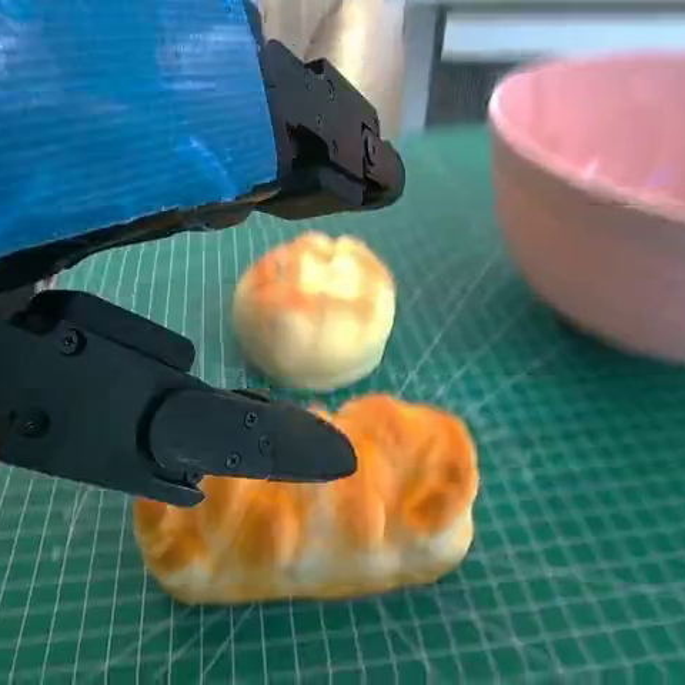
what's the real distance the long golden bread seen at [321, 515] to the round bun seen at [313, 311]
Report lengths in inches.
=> around 3.6 inches
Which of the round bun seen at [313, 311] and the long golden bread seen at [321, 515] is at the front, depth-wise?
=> the long golden bread
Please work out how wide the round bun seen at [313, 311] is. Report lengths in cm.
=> around 7.1 centimetres
